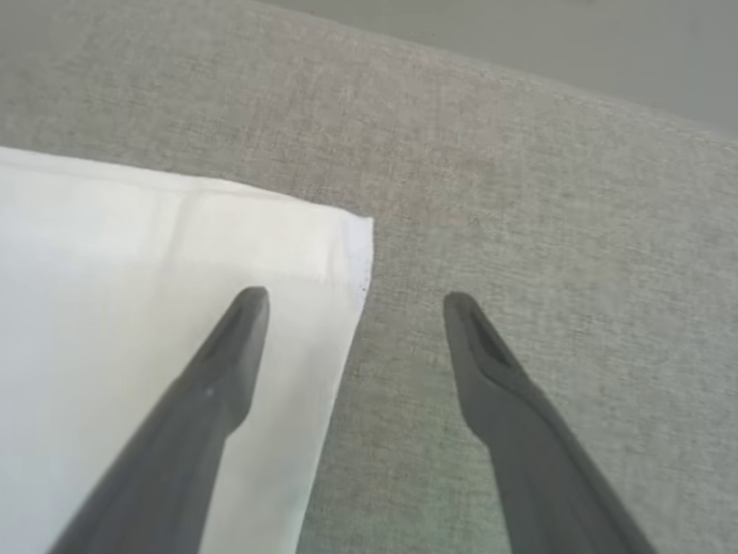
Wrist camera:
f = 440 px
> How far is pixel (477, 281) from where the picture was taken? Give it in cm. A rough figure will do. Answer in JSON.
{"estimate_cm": 12}
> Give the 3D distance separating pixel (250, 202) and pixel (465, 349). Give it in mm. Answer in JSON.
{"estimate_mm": 66}
